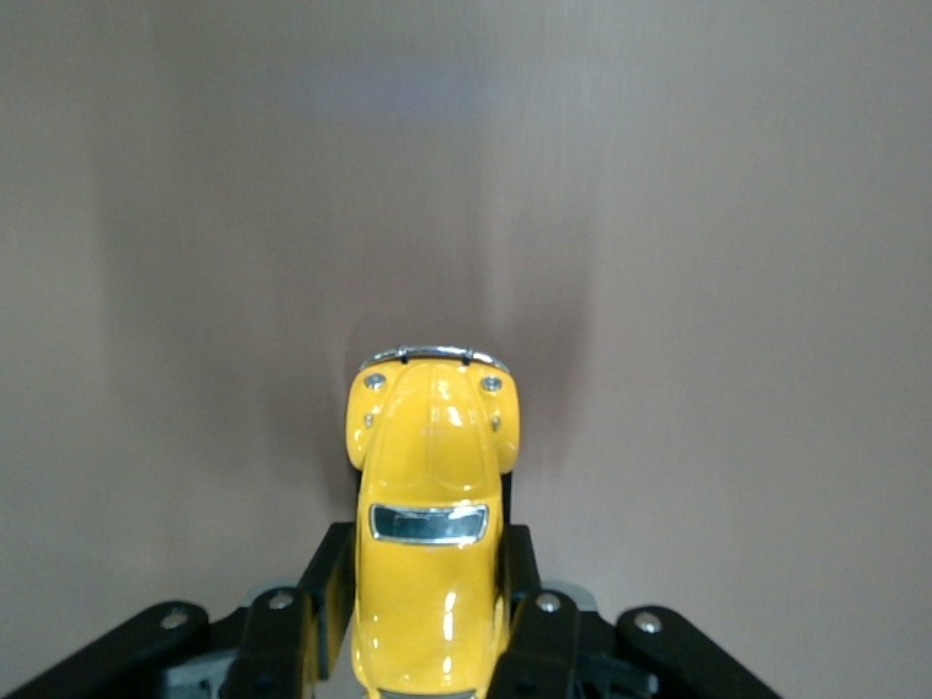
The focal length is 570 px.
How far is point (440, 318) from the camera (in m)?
0.162
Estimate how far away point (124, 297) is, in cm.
15.7
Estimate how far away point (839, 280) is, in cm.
16.5
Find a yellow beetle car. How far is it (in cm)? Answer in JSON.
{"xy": [431, 411], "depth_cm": 14.5}
